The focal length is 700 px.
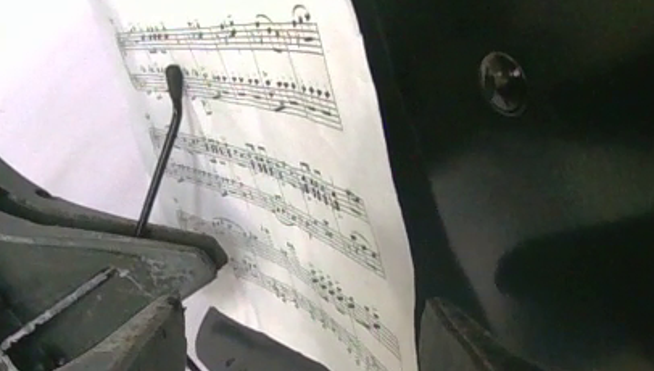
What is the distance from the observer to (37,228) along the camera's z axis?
247 mm

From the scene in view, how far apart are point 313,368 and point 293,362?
1.2cm

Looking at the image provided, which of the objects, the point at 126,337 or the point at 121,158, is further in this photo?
the point at 121,158

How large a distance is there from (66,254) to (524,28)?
0.631ft

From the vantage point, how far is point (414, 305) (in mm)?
162

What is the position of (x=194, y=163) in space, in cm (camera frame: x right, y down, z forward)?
(-5.6, -0.9, 28.9)

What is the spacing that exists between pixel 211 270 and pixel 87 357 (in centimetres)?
14.6

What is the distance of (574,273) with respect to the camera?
4.73 inches

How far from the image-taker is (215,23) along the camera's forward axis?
0.680 feet

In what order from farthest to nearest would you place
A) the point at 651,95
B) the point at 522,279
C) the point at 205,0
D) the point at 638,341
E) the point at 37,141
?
the point at 37,141 > the point at 205,0 > the point at 522,279 > the point at 638,341 > the point at 651,95

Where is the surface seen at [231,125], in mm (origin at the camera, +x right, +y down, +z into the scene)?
(-33, -20, 237)

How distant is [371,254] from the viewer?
175mm

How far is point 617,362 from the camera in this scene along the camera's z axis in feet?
0.40

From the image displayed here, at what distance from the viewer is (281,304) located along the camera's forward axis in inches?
10.63

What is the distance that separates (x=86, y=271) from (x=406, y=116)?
154 mm

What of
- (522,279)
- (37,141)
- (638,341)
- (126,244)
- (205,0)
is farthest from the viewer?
(37,141)

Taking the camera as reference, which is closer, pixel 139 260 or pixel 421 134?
pixel 421 134

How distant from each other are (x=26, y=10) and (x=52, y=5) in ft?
0.08

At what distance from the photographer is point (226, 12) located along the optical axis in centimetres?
19.8

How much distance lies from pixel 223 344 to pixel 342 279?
12.7 cm

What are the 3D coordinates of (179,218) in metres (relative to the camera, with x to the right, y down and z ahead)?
(-0.071, 0.016, 0.330)

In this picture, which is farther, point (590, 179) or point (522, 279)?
point (522, 279)

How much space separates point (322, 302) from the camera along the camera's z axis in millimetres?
230
